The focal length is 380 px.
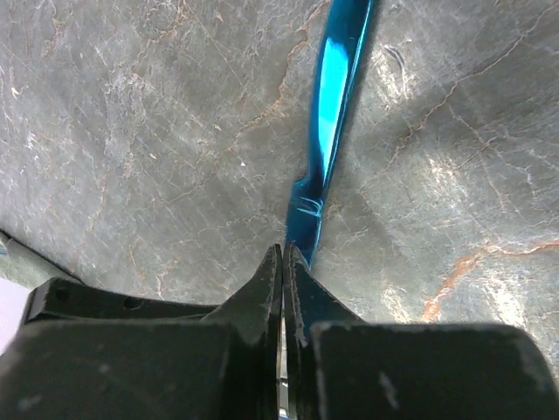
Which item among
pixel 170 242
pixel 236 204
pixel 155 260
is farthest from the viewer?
pixel 155 260

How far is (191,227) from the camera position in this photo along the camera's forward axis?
28.5 cm

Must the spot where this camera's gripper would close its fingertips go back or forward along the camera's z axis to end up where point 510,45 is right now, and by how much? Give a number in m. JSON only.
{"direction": "back", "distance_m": 0.034}

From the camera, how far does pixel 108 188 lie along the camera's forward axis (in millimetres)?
322

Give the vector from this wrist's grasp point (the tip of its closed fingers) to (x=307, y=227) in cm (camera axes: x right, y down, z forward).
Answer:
(1.3, -0.7, 6.0)

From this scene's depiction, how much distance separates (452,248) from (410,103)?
0.070 metres

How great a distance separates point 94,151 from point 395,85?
0.247 metres

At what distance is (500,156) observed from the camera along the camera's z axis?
13.5cm

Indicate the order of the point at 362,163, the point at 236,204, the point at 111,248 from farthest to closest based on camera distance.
the point at 111,248
the point at 236,204
the point at 362,163

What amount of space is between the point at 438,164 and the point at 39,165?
1.241ft

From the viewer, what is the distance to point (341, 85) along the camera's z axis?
0.151 m

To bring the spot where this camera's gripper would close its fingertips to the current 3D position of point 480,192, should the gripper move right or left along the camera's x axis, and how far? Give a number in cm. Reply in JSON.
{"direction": "right", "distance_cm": 7.8}

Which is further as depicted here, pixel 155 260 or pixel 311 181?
pixel 155 260

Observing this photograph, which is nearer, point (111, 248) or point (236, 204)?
point (236, 204)

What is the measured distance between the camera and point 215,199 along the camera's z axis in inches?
9.75

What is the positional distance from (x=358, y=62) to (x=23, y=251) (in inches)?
24.29

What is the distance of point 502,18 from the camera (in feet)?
0.371

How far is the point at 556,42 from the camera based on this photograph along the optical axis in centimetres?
10.9

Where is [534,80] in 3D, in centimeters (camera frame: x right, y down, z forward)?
(8.1, -4.1, 11.7)

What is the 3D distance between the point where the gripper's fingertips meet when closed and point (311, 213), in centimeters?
5.7

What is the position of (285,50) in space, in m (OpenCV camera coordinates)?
(0.003, -0.068, 0.160)

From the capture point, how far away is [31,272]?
564mm

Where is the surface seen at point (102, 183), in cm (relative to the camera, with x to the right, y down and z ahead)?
(-15.0, -2.3, 32.3)

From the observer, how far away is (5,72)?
30.7cm

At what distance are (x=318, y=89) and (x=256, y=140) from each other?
0.051 meters

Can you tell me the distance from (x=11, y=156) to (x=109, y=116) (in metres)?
0.221

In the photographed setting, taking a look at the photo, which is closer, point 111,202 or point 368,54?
point 368,54
